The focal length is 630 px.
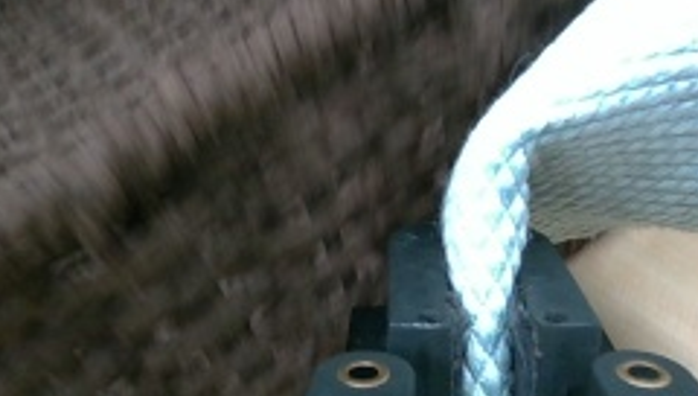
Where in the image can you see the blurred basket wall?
(82, 176)

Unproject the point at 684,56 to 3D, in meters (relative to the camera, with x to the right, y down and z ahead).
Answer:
(0.044, -0.018, 0.079)

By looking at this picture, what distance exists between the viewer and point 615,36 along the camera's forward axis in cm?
8.3

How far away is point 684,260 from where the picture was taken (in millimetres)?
177

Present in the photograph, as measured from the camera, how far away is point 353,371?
0.233ft

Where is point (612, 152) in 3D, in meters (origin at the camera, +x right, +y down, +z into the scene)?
(0.038, -0.007, 0.088)

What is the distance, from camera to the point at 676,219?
10.1cm

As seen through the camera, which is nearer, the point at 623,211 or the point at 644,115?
the point at 644,115

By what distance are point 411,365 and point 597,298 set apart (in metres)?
0.12

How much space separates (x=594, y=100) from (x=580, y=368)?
0.04 meters

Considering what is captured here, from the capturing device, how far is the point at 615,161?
90 mm

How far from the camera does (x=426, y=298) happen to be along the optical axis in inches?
3.19

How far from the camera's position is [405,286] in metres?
0.08

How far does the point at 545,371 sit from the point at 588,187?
3.5cm

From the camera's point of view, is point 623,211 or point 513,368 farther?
point 623,211

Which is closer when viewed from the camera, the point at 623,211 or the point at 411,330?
the point at 411,330

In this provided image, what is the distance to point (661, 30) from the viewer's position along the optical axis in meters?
0.08

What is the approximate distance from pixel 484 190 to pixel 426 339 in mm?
24
